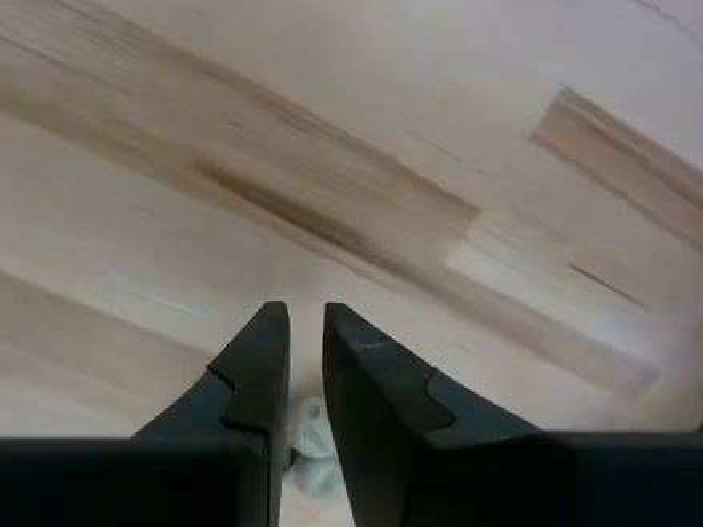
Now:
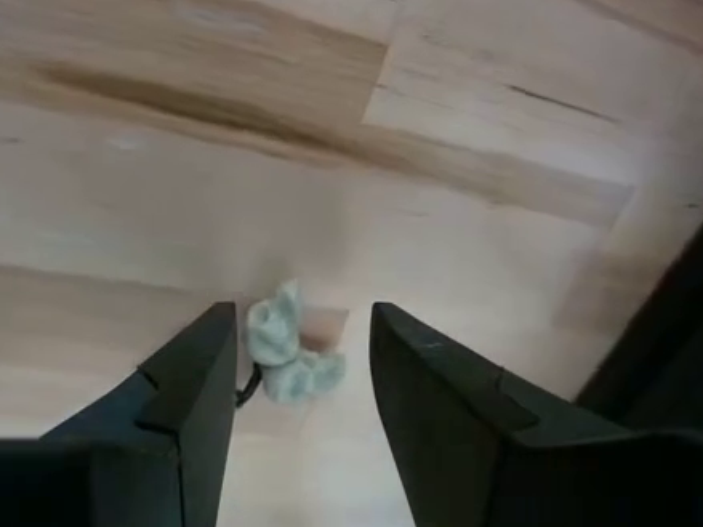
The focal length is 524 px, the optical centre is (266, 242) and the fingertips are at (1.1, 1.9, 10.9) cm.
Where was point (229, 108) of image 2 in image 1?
[337, 228]
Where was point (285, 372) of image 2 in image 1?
[319, 467]
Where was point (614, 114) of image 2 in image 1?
[649, 304]
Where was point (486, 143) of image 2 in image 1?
[537, 304]
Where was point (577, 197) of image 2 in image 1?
[605, 366]
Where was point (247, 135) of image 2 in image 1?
[343, 252]
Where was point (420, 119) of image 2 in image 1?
[488, 272]
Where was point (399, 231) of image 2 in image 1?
[445, 360]
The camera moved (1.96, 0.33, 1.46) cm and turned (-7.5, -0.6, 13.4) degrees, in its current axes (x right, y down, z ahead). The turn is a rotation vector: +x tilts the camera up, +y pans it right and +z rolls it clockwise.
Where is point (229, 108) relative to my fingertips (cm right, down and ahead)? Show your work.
Same point in image 1: (337, 228)
Lens distortion: small
Corrected for the turn = (337, 228) rotated by (7.5, 0.6, -13.4) degrees = (330, 142)
Disparity in x = 330 − 229 = 101 px
Pixels from centre = 330 − 266 = 64 px
Depth = (focal length × move right − pixels from centre × move ahead) ÷ disparity = (524 × 1.96 − 64 × 1.46) ÷ 101 = (1027.04 − 93.44) ÷ 101 = 933.6 ÷ 101 = 9.2 cm
Right of the camera = (x − centre x) × depth ÷ focal length = (229 − 266) × 9.2 ÷ 524 = -0.6 cm
Down from the camera = (y − centre y) × depth ÷ focal length = (108 − 242) × 9.2 ÷ 524 = -2.4 cm
From the fingertips = (right, down, depth) − fingertips = (-0.6, -2.4, 9.2) − (1.1, 1.9, 10.9) = (-1.7, -4.3, -1.7) cm
Between the fingers? no
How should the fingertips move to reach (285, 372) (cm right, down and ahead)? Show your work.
Same point in image 1: (319, 467)
Lens distortion: small
Corrected for the turn = (319, 467) rotated by (7.5, 0.6, -13.4) degrees = (363, 373)
Disparity in x = 363 − 285 = 78 px
Pixels from centre = 363 − 266 = 97 px
Depth = (focal length × move right − pixels from centre × move ahead) ÷ disparity = (524 × 1.96 − 97 × 1.46) ÷ 78 = (1027.04 − 141.62) ÷ 78 = 885.42 ÷ 78 = 11.4 cm
Right of the camera = (x − centre x) × depth ÷ focal length = (285 − 266) × 11.4 ÷ 524 = 0.4 cm
Down from the camera = (y − centre y) × depth ÷ focal length = (372 − 242) × 11.4 ÷ 524 = 2.8 cm
From the fingertips = (right, down, depth) − fingertips = (0.4, 2.8, 11.4) − (1.1, 1.9, 10.9) = (-0.7, 0.9, 0.5) cm
Between the fingers? maybe
